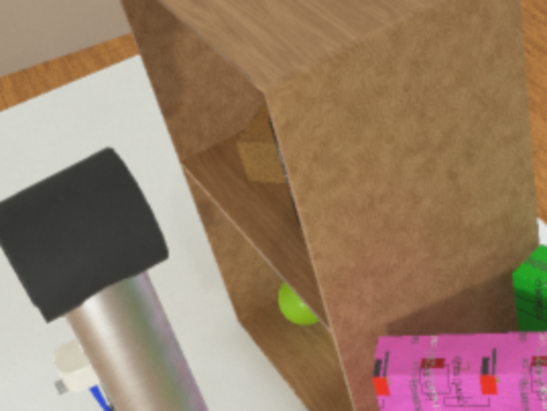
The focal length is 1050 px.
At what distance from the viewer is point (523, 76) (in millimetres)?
996

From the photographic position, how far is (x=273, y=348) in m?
1.466

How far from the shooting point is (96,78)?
220.5 cm

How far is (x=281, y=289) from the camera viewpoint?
57.76 inches

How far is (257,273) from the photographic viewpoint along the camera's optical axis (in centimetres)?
150.0

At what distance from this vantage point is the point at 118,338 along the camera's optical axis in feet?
2.384

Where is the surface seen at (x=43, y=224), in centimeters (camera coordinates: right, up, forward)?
(-14.7, -1.3, 66.9)

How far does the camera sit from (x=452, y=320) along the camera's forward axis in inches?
44.10

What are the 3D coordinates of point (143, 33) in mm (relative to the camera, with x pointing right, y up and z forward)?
(-152, 198, 1243)

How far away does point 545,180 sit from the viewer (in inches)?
106.71

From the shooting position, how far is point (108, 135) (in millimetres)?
2023
